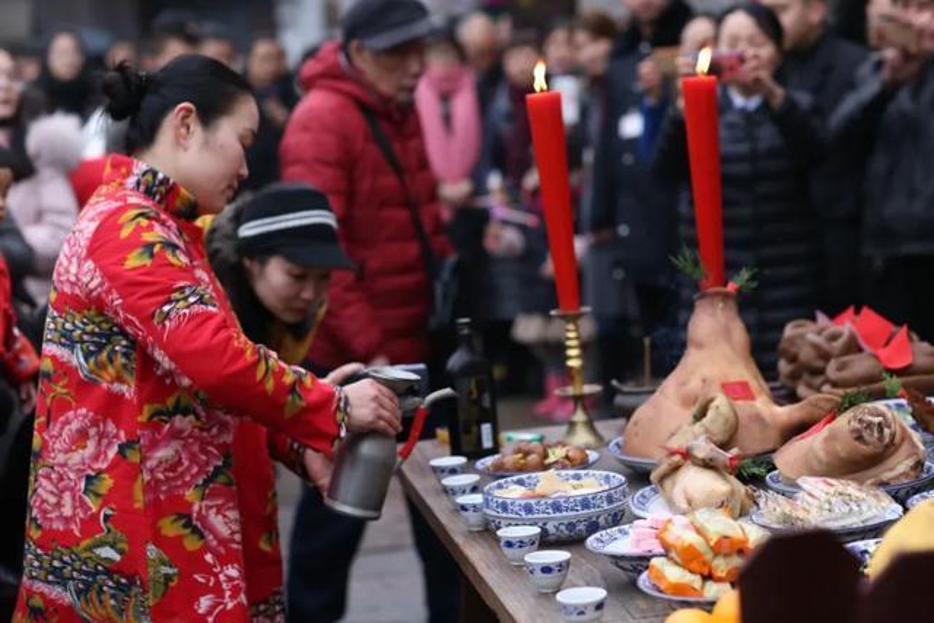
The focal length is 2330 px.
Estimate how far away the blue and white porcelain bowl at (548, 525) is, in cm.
352.3
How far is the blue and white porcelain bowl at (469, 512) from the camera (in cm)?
379.3
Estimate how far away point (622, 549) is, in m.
3.166
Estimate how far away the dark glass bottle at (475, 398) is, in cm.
478.2
